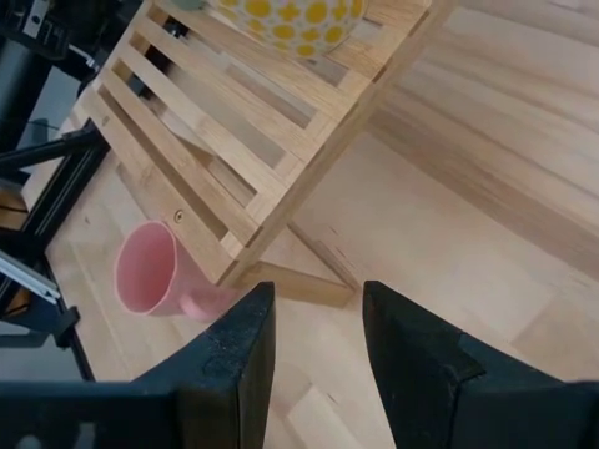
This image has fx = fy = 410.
Query: Is it the surface at [286, 136] or the surface at [438, 107] that's closer to the camera? Answer in a sentence.
Result: Of the surface at [286, 136] and the surface at [438, 107], the lower depth value goes to the surface at [286, 136].
Query: Between the surface at [438, 107] and the surface at [70, 415], how far is it? Answer in a sentence.
Result: The 3D distance between the surface at [70, 415] and the surface at [438, 107] comes to 14.9 inches.
Query: Kindly provide the distance between the surface at [174, 176] and the surface at [82, 24]. Answer in a sentence.
Result: From the surface at [174, 176] to the surface at [82, 24] it is 14.7 inches.
Query: From the camera, how far is the surface at [174, 176]? Answer in a sentence.
Result: The range from the camera to the surface at [174, 176] is 10.9 inches.
Query: Tell me the distance between the surface at [444, 195] and the surface at [286, 136]. Answer in a sentence.
Result: The surface at [444, 195] and the surface at [286, 136] are 6.9 inches apart.
